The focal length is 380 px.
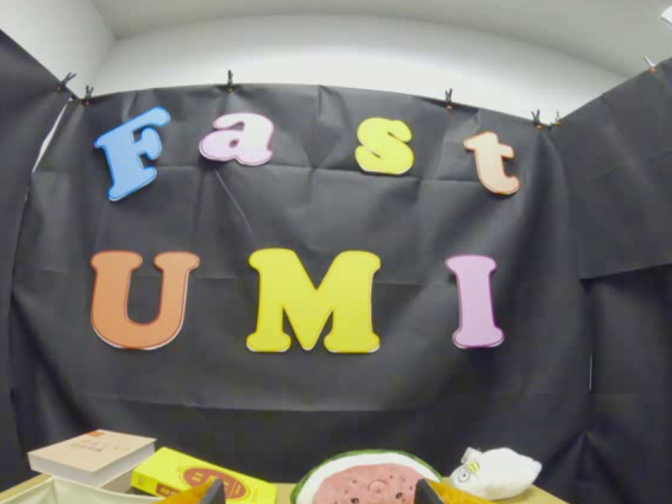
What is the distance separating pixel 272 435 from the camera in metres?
0.861

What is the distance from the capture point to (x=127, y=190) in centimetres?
108.4

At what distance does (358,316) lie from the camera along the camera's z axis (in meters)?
1.003

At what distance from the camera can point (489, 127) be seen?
1274mm

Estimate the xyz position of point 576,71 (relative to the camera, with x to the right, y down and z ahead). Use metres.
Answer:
(1.218, -1.154, 1.464)

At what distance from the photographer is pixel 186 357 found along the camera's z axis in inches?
36.31

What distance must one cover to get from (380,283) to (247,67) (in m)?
1.104

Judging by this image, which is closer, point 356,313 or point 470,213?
point 356,313

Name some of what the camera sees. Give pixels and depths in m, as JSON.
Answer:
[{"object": "small white soft toy", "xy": [495, 471], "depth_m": 0.582}, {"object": "watermelon-slice toy", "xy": [364, 483], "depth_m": 0.576}, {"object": "flat yellow box", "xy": [247, 503], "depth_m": 0.522}, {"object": "tan book-like box", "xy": [90, 454], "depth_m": 0.511}]

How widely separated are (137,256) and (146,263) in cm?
4.3

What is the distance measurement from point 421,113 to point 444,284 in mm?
718

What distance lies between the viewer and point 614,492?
2.171 ft

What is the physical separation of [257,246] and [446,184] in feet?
2.041

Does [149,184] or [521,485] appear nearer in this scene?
[521,485]

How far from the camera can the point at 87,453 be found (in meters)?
0.515

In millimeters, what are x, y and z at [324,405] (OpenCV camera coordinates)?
(-30, 447, 904)

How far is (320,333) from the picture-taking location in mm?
980

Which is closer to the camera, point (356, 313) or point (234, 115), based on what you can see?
point (356, 313)
